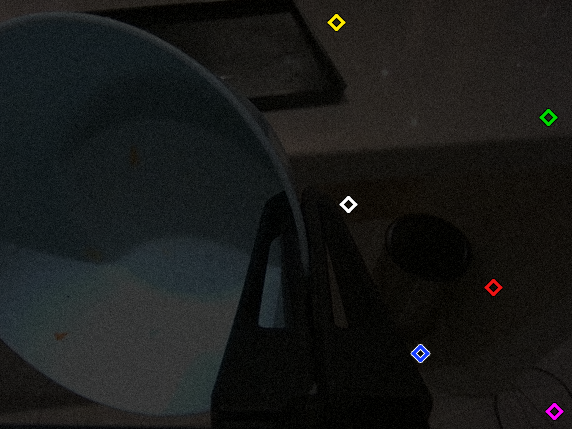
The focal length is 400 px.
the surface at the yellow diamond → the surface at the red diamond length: 70.7 cm
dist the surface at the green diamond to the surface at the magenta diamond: 94.4 cm
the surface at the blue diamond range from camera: 109.5 cm
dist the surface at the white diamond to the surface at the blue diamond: 59.5 cm
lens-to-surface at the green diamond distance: 40.3 cm
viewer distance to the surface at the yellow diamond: 54.1 cm
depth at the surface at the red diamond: 93.1 cm
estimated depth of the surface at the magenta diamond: 101.7 cm
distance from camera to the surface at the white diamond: 150.0 cm
